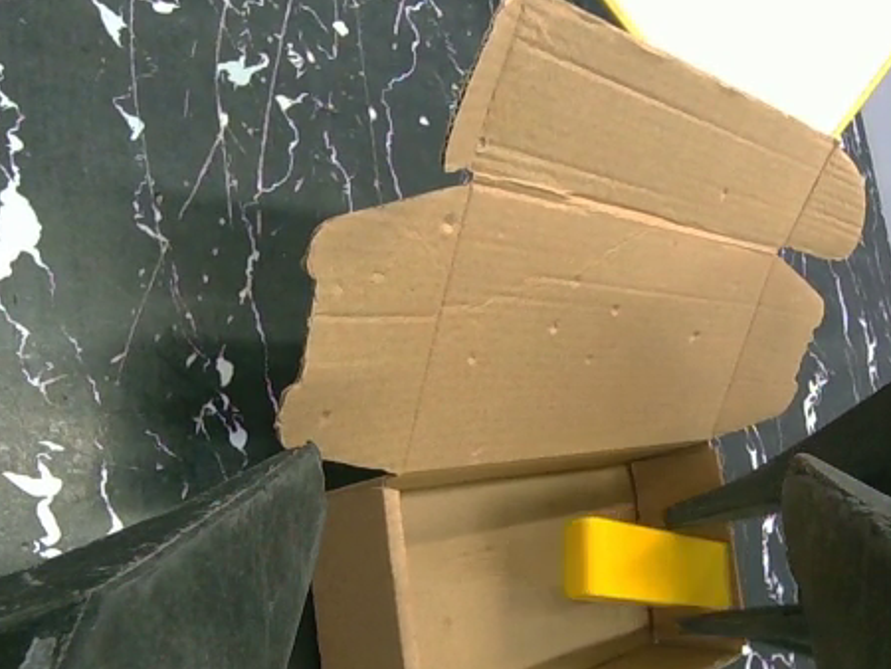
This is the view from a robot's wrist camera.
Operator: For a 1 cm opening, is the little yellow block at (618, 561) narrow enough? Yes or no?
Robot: No.
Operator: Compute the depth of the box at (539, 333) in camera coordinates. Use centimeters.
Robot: 24.9 cm.
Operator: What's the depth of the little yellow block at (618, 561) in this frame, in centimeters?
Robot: 29.2 cm.
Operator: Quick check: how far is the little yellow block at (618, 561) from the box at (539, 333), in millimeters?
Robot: 98 mm.
